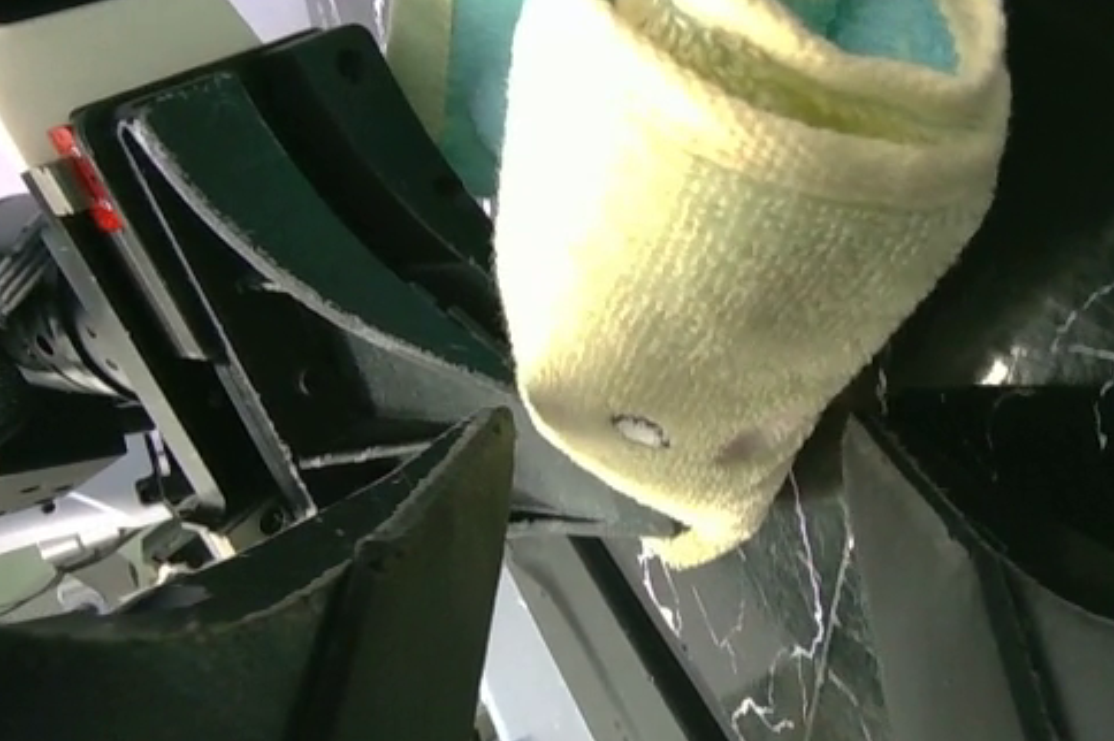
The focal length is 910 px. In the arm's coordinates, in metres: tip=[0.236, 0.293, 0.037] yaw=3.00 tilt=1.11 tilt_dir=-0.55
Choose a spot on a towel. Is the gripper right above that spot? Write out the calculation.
Towel: pixel (691, 19)
Spot straight below the gripper: (677, 428)
Error right in the image ≈ 0.032 m
Error up in the image ≈ 0.072 m
Image right, in the arm's axes = (cos(yaw), sin(yaw)) = (cos(3.00), sin(3.00)) = (-0.990, 0.141)
Image up, in the arm's axes = (-sin(yaw), cos(yaw)) = (-0.141, -0.990)
Move = error right × image right + error up × image up = 0.032 × (-0.990, 0.141) + 0.072 × (-0.141, -0.990) = (-0.042, -0.067) m
Target = tip + move = (0.236, 0.293) + (-0.042, -0.067) = (0.194, 0.226) m
Length of the move = √((-0.042)² + (-0.067)²) = 0.079 m
Lined up (within 0.02 m)? 0.079 ≥ 0.02, so no
